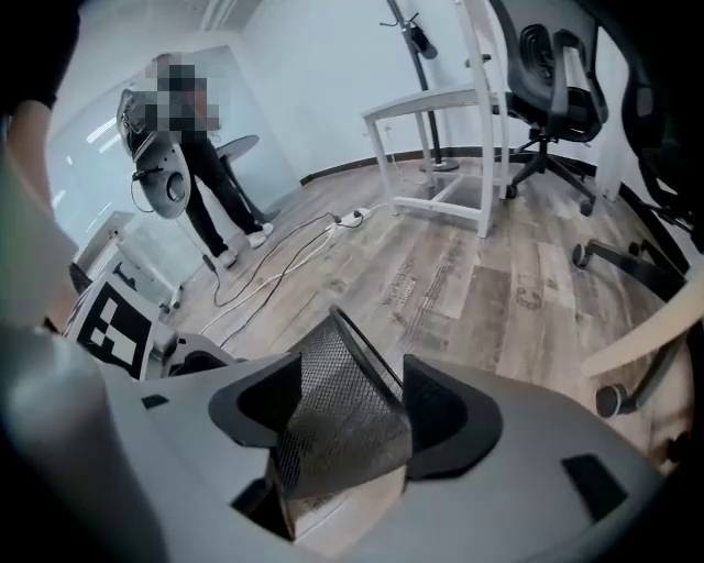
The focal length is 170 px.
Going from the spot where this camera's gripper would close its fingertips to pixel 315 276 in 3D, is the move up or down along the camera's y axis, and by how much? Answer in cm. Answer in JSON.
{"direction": "up", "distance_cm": 5.7}

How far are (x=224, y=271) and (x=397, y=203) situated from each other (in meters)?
1.181

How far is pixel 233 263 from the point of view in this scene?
103.4 cm

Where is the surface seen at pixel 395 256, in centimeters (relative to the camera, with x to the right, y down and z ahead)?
(13.9, -6.9, 53.7)

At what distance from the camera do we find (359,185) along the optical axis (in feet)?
4.045

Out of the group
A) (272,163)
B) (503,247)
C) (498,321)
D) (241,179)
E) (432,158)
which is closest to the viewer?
(498,321)

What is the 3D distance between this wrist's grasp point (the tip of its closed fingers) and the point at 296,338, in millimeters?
389

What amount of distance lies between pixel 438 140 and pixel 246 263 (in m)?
1.530

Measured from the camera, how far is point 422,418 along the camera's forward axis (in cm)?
6.4

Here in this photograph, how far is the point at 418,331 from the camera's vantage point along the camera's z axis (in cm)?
34.7

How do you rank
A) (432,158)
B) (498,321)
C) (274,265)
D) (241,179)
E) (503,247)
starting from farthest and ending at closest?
(241,179) > (432,158) > (274,265) > (503,247) > (498,321)

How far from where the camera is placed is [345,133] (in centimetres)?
146.7

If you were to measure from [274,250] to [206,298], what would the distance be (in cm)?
55.2

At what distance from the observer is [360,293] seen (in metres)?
0.481

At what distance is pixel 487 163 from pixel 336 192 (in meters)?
1.158

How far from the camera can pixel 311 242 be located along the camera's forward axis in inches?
31.52

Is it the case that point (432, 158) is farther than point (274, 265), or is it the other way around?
point (432, 158)

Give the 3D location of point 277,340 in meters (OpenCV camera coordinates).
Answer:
(-0.227, 0.189, 0.458)

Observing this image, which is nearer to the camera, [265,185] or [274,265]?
[274,265]

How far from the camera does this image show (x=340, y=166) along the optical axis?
6.067 feet

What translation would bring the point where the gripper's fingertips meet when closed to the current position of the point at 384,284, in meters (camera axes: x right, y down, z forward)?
(0.097, -0.034, 0.367)

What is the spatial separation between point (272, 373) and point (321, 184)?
6.729 ft

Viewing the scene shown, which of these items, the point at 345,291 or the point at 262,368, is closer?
the point at 262,368

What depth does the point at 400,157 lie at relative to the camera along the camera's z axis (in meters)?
1.379

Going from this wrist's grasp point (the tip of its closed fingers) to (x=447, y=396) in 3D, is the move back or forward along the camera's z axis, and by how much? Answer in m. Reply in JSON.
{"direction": "back", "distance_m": 0.056}

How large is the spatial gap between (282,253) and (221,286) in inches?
18.47

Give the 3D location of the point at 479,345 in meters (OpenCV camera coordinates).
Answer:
(0.254, 0.139, 0.276)
